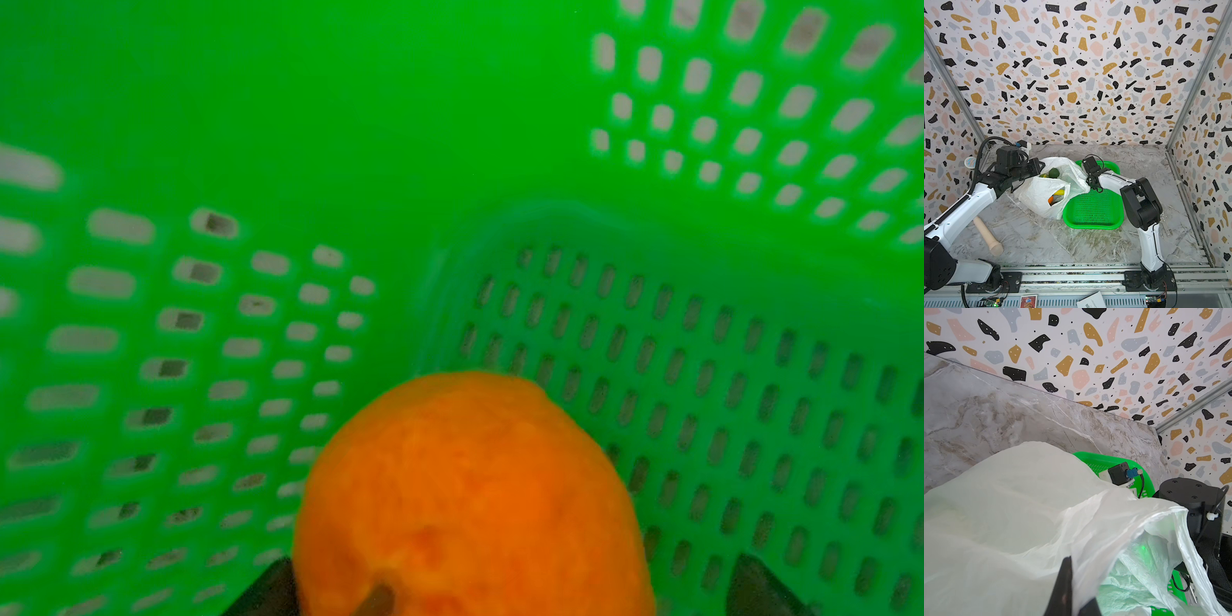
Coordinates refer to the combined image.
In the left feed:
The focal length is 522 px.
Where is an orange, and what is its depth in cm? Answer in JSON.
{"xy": [473, 567], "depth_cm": 8.0}
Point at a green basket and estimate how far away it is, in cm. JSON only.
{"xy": [909, 68], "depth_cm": 7.2}
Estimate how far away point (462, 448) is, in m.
0.089
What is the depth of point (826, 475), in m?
0.105
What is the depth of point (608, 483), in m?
0.096
